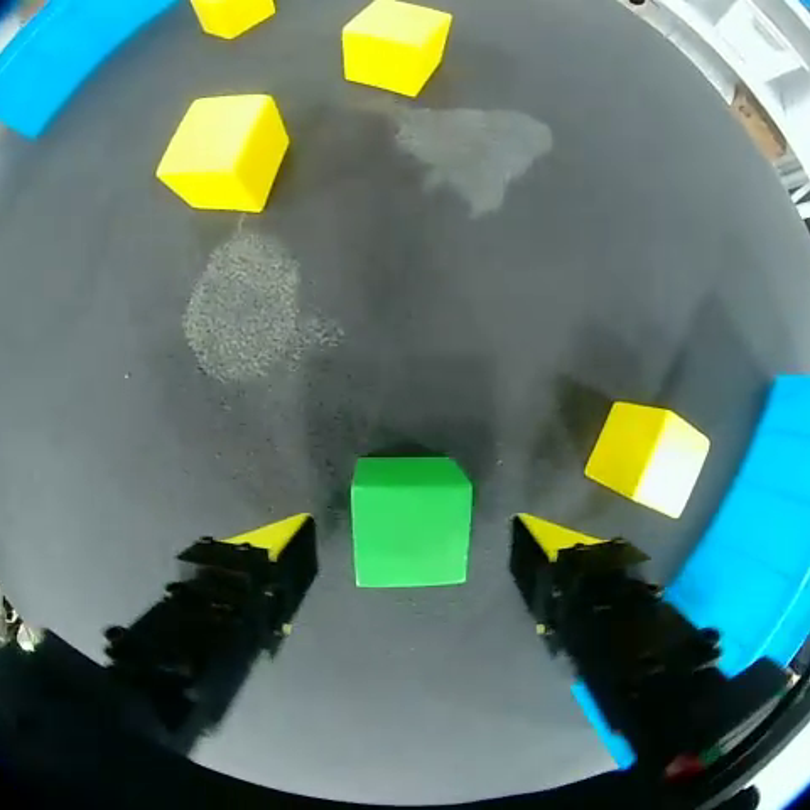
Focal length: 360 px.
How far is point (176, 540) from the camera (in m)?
0.103
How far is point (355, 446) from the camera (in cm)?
10.8
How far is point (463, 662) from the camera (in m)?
0.119
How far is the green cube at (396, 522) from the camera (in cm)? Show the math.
Actual size ≈ 2.8 cm
Edges: (351, 522), (471, 522)
Size in the image = 471 − 351 = 120 px
Depth = focal length × actual size / size in the image = 360 × 2.8 / 120 = 8.4 cm
